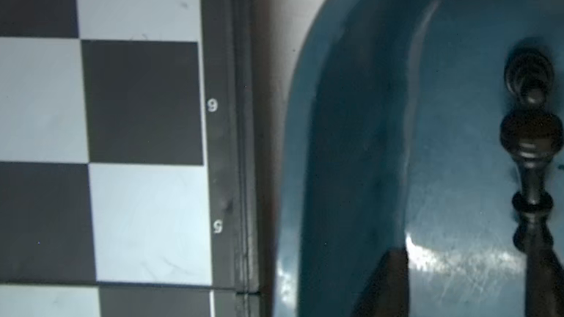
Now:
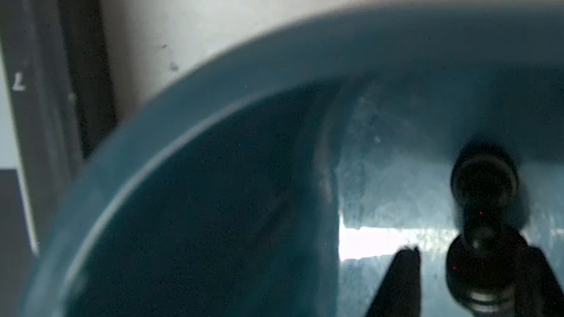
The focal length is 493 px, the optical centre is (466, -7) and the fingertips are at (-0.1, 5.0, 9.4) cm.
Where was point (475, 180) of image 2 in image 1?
[524, 68]
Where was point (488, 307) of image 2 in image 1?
[531, 162]
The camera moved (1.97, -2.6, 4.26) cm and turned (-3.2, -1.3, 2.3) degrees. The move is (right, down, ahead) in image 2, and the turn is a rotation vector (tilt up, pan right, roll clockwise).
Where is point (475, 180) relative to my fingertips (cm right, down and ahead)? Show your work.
In image 1: (524, 68)
Lens distortion: small
Without the rotation = (524, 68) rotated by (3.2, 1.3, -2.3) degrees = (537, 38)
Disparity in y = 38 - 180 = -142 px
Pixels from centre = 38 - (-7) = 45 px
Depth = (focal length · move down - pixels from centre · move ahead) / disparity = (493 · (-2.6) - 45 · 4.26) / (-142) = (-1281.8 - 191.7) / (-142) = -1473.5 / (-142) = 10.4 cm
Right of the camera ≈ 0.2 cm
Down from the camera ≈ 3.7 cm
Offset = (right, down, depth) - fingertips = (0.2, 3.7, 10.4) - (-0.1, 5.0, 9.4) = (0.3, -1.3, 1.0) cm
Between the fingers? maybe
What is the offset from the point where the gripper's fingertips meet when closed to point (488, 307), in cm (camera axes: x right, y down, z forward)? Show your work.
In image 1: (531, 162)
Lens distortion: small
Without the rotation = (531, 162) rotated by (3.2, 1.3, -2.3) degrees = (547, 129)
Disparity in y = 129 - 307 = -178 px
Pixels from centre = 129 - (-7) = 136 px
Depth = (focal length · move down - pixels from centre · move ahead) / disparity = (493 · (-2.6) - 136 · 4.26) / (-178) = (-1281.8 - 579.36) / (-178) = -1861.16 / (-178) = 10.5 cm
Right of the camera ≈ 0.5 cm
Down from the camera ≈ 6.3 cm
Offset = (right, down, depth) - fingertips = (0.5, 6.3, 10.5) - (-0.1, 5.0, 9.4) = (0.6, 1.3, 1.1) cm
Between the fingers? maybe
